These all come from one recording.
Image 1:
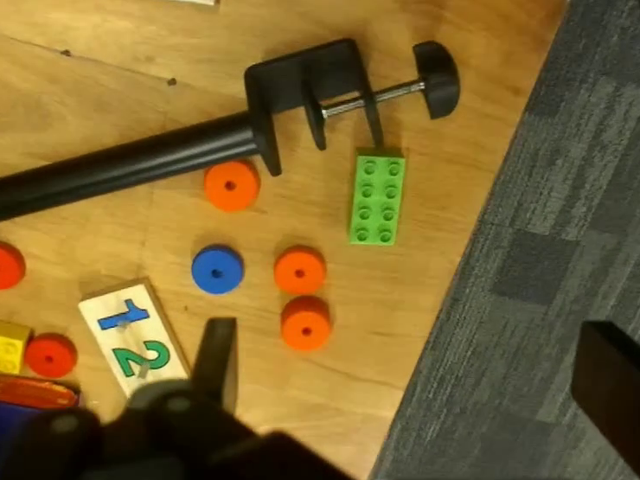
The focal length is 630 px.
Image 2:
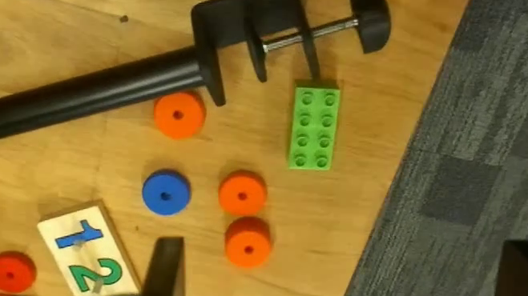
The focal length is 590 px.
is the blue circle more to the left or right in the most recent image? left
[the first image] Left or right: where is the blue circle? left
